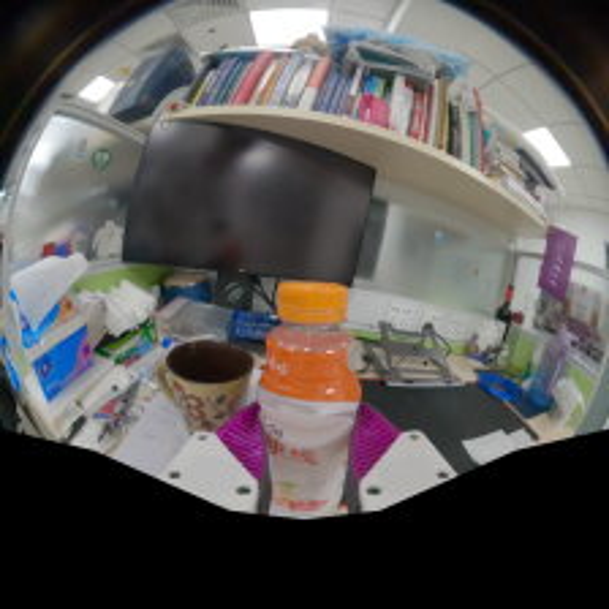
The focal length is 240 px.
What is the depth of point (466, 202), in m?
0.52
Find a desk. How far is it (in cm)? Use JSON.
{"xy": [436, 409], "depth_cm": 37.3}
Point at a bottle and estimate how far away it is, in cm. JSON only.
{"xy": [308, 403], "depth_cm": 9.8}
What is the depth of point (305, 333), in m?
0.11
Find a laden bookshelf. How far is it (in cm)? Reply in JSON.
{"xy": [354, 110], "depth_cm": 37.6}
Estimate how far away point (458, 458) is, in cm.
23.8
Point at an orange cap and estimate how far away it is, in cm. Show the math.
Position in the image: (314, 303)
Endpoints: (278, 303), (346, 303)
Size in pixels = 346 − 278 = 68 px
Real size ≈ 3.1 cm
Distance = focal length × real size ÷ size in pixels = 240 × 3.1 ÷ 68 = 10.9 cm
